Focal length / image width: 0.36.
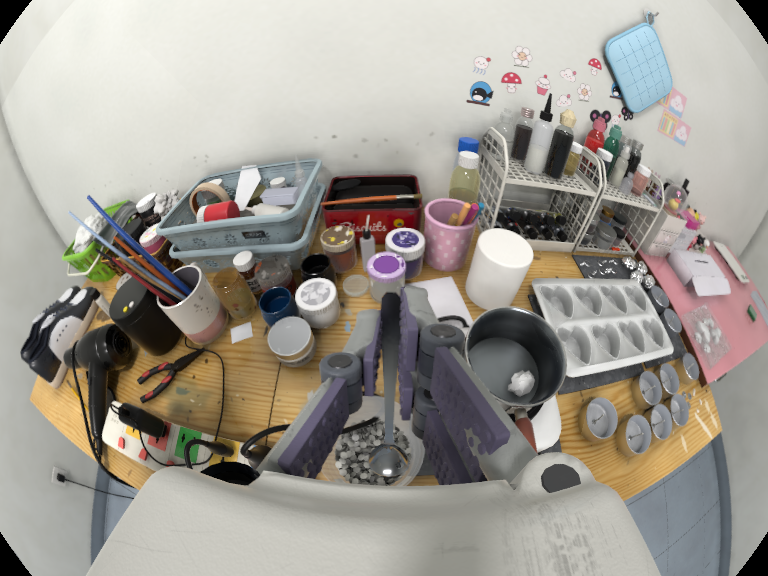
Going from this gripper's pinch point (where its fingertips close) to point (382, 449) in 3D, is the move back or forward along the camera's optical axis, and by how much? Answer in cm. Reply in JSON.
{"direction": "forward", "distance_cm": 4.6}

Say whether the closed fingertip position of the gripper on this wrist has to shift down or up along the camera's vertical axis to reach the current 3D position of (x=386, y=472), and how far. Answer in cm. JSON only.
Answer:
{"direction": "down", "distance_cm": 11.8}

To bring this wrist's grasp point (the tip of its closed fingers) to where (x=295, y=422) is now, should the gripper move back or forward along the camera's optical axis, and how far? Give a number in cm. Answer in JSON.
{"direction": "back", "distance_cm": 6.4}

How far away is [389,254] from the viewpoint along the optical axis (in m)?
0.386

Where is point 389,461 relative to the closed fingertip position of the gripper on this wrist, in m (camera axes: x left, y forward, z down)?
(-0.001, 0.051, 0.106)

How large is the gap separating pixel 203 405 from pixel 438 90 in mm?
617

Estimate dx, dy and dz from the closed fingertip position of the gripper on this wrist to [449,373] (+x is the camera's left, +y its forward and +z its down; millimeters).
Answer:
(-14, -59, -2)

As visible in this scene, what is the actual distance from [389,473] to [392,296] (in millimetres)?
148

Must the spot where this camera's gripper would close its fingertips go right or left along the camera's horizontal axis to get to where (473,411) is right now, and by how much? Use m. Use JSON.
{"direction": "right", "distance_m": 0.017}

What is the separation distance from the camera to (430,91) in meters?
0.390

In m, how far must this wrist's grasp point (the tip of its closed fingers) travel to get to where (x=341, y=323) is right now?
0.264

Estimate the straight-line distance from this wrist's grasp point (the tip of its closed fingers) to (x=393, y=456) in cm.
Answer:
11.2

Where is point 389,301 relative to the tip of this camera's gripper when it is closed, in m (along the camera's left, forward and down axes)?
(0.000, 0.002, -0.019)

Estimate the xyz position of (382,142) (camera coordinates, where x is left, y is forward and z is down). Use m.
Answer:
(0.003, 0.470, -0.276)

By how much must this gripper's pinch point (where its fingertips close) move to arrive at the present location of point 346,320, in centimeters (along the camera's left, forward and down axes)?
(5.7, 25.8, 2.1)

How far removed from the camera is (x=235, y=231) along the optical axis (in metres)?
0.375

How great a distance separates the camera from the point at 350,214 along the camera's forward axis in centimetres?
43.8

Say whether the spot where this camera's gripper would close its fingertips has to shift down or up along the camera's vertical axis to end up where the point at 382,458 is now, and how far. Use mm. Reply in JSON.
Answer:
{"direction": "down", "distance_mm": 103}

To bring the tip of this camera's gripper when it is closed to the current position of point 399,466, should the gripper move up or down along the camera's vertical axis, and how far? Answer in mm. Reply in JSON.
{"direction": "down", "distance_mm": 110}
